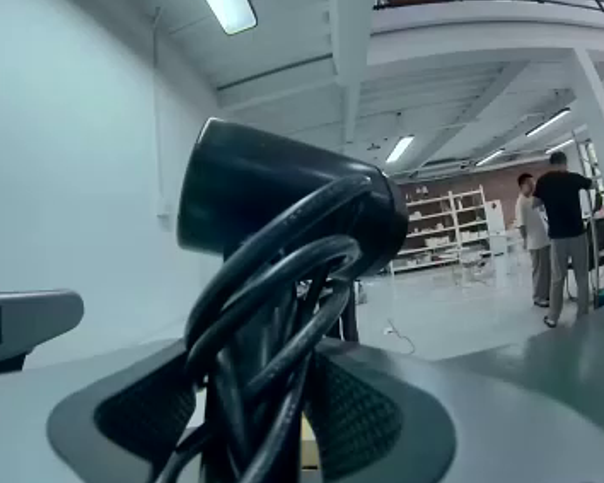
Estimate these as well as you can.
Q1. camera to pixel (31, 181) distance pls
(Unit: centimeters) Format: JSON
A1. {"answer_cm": 47.2}

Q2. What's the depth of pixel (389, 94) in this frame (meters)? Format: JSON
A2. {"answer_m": 2.780}

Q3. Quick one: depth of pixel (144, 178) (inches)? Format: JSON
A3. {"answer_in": 40.0}

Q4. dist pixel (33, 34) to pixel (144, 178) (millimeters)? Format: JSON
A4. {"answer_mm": 752}

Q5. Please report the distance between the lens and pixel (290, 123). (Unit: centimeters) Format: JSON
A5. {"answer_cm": 313.8}

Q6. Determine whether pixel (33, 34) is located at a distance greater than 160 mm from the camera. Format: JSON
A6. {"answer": true}

